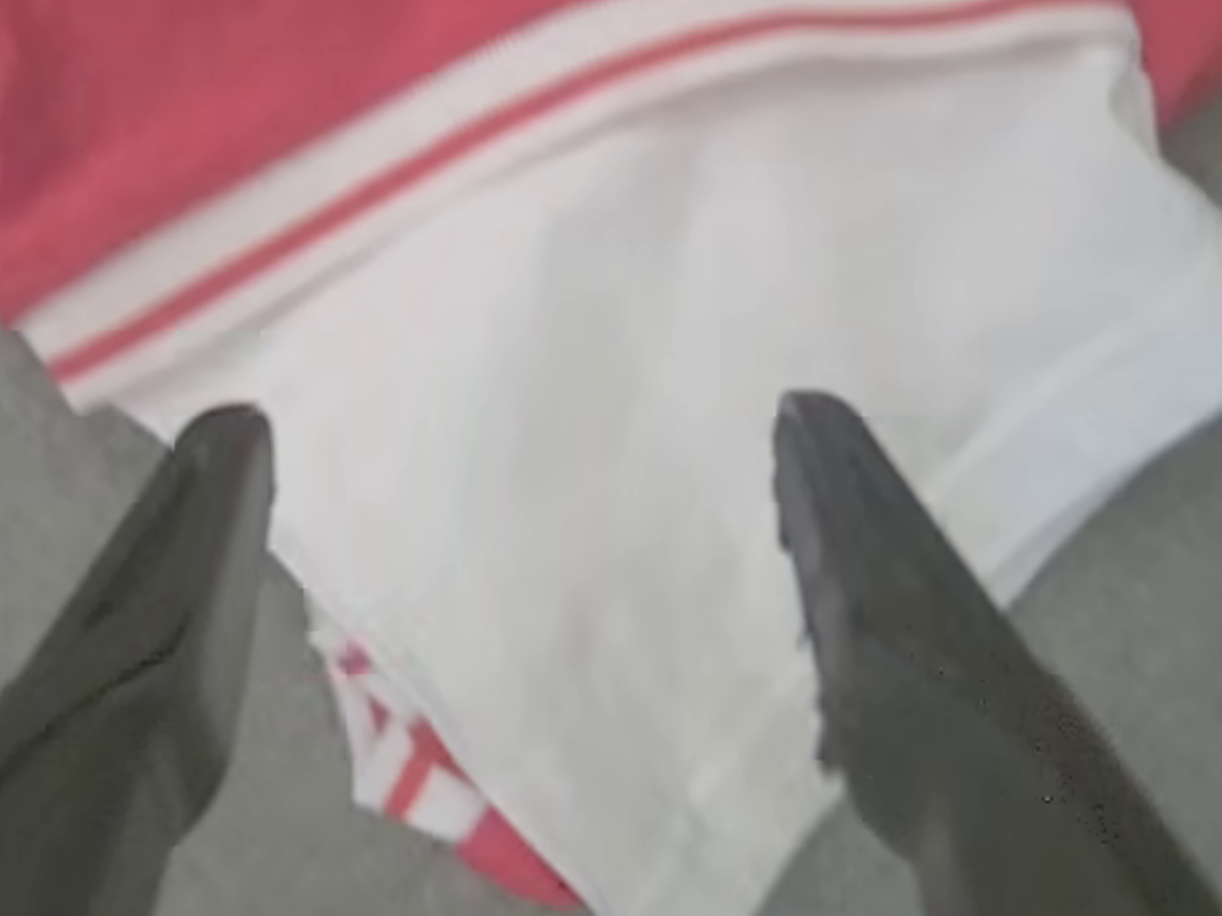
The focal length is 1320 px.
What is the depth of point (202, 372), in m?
0.181
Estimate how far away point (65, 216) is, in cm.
17.7
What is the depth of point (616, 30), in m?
0.183
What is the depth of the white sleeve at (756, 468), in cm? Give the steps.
Actual size: about 13.8 cm
Edge pixels: (344, 721), (1203, 195)
Size in pixels = sqrt((1203 - 344)^2 + (721 - 195)^2) = 1007 px
Distance = focal length * actual size / size in pixels = 1320 * 13.8 / 1007 = 18.1 cm
